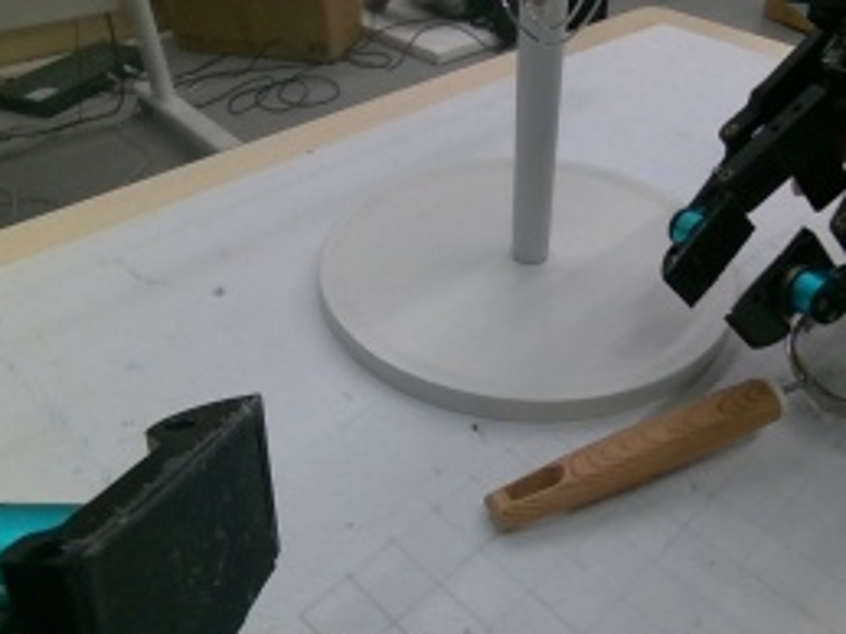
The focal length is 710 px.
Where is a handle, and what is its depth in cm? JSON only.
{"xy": [684, 433], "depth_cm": 26.4}
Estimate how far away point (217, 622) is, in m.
0.076
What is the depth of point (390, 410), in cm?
29.5
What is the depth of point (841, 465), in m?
0.286
